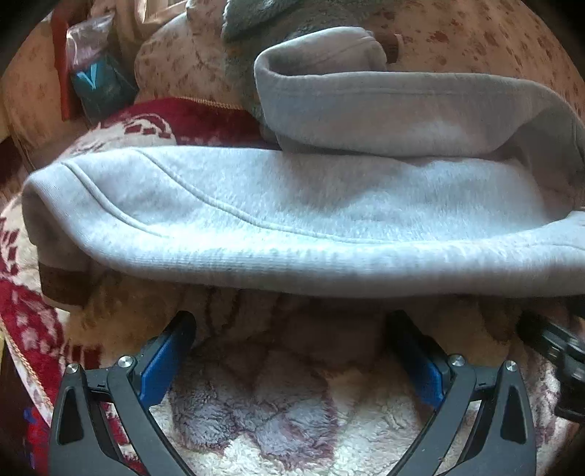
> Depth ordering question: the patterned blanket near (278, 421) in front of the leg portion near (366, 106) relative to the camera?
Yes.
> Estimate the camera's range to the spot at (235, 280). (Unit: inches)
The spot at (235, 280) sits about 2.9 in away.
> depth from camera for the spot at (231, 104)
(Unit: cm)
I'd say 32.0 cm.
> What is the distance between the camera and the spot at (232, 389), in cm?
It's roughly 8.7 cm from the lens.
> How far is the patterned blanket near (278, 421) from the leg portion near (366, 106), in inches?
roughly 8.7 in
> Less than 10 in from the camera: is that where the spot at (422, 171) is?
Yes.
